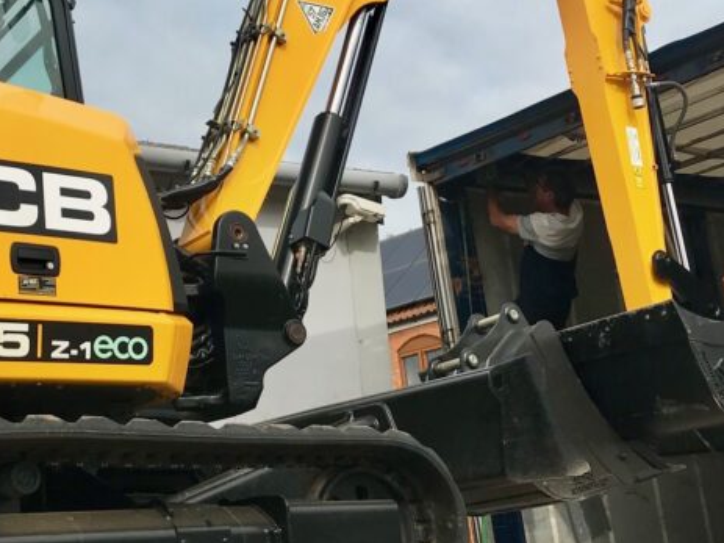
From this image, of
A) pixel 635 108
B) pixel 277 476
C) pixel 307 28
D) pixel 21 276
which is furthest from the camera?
pixel 635 108

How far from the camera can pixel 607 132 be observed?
6440 millimetres

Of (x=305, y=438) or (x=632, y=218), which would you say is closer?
(x=305, y=438)

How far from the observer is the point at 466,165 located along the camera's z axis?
9.18m

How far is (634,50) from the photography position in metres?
6.55

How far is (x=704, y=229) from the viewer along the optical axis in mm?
10773

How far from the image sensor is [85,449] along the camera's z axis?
3.77m

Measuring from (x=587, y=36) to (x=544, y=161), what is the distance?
10.3 feet

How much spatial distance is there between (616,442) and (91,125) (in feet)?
9.38

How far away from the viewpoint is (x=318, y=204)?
209 inches

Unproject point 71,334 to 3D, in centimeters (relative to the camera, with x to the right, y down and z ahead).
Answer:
(-90, 20, 382)

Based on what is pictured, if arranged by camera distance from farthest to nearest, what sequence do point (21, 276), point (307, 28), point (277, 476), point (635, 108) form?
point (635, 108) > point (307, 28) > point (277, 476) > point (21, 276)

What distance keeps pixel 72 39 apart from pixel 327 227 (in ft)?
4.41

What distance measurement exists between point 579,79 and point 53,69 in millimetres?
3078

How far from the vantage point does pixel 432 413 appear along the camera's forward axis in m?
5.72

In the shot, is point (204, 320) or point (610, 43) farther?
point (610, 43)

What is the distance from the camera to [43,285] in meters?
3.78

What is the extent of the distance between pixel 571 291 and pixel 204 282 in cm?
498

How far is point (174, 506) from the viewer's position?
161 inches

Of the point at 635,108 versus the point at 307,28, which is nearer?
the point at 307,28

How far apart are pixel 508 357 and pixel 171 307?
1982 mm

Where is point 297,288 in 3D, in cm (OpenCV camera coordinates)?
(-27, 7, 518)

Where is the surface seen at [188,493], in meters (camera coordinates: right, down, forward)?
(-0.59, 0.75, 4.21)
